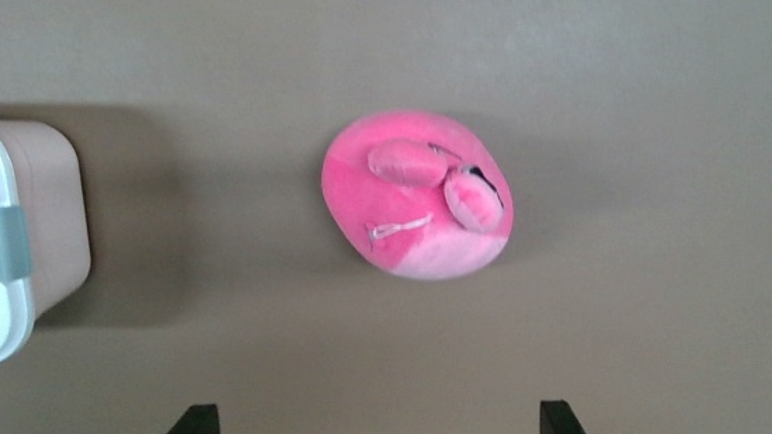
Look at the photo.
<question>What's the camera depth reading for the toy?</question>
<answer>16.9 inches</answer>
<question>Is the tool tip left of the toy? Reply YES or NO.</question>
<answer>YES</answer>
<question>How far is the box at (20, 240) from my fingertips?</question>
<answer>15.3 inches</answer>
<question>Please tell me how far I should go up or down in the tool frame to center on the toy.</question>
<answer>1.7 inches up</answer>
